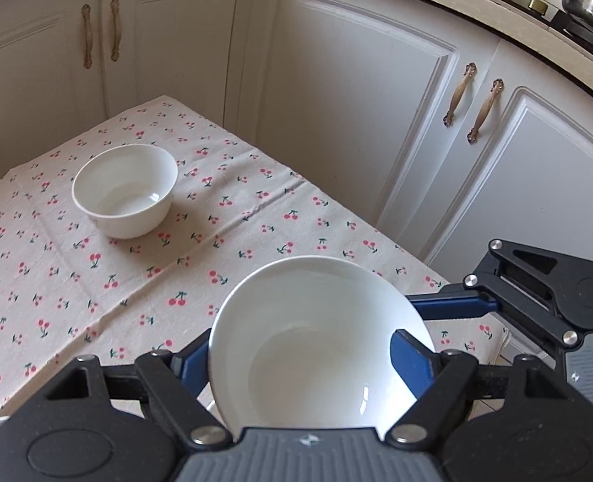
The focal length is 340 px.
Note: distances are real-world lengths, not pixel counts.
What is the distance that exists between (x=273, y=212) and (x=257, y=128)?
0.657 m

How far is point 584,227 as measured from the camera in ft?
1.582

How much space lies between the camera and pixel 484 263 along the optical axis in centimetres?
16.5

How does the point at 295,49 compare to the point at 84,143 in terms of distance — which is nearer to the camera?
the point at 84,143

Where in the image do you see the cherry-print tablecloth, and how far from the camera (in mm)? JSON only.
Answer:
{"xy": [38, 276], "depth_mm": 263}

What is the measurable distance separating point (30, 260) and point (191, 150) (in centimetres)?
23.9

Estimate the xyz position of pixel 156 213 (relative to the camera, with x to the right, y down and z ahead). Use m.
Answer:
(-0.128, -0.026, 0.294)

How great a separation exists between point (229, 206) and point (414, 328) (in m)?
0.256

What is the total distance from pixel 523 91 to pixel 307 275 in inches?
21.98

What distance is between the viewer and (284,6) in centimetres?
66.5

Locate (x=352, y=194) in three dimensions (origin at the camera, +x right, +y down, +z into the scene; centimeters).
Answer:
(14.3, -11.9, 85.9)

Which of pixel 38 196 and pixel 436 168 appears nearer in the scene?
pixel 38 196

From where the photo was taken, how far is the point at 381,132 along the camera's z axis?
0.710 m

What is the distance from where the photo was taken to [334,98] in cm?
73.6

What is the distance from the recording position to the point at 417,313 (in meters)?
0.160

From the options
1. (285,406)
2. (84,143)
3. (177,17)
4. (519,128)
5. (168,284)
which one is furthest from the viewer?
(177,17)

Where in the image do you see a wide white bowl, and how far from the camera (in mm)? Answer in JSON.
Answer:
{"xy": [313, 340], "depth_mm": 166}

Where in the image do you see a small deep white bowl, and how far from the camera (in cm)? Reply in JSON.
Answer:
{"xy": [125, 189], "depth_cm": 34.1}

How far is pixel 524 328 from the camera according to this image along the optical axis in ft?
0.441

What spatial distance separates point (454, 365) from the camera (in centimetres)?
8.6
